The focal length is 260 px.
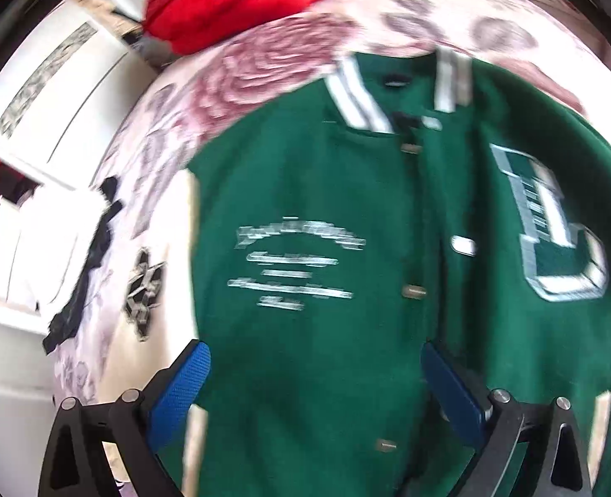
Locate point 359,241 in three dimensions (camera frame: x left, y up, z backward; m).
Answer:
(-0.044, 0.006, -0.213)

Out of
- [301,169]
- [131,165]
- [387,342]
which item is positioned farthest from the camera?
[131,165]

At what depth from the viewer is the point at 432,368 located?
0.302ft

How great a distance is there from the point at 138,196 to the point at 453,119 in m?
0.489

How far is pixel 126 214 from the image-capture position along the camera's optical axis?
0.401 metres

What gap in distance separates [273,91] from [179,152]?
0.185m

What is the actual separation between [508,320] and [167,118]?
649 millimetres

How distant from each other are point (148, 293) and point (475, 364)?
359 millimetres

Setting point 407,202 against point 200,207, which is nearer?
point 407,202

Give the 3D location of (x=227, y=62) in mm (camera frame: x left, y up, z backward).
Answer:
(181, 432, -464)

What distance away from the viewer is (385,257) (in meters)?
0.200

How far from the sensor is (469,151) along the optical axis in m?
0.194

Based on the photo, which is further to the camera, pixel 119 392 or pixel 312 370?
pixel 119 392

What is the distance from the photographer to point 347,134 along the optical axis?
0.247 meters

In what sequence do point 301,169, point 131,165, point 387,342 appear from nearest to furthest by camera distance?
point 387,342, point 301,169, point 131,165

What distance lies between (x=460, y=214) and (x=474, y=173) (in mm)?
45

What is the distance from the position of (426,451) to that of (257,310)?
186 millimetres

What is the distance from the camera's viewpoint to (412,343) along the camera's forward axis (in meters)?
0.168

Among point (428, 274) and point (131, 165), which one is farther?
point (131, 165)

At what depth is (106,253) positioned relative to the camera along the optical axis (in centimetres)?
40.6

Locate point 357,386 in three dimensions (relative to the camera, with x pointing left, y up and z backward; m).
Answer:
(-0.039, -0.104, -0.174)

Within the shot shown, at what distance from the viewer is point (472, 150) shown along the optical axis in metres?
0.193

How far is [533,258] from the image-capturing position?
140 millimetres
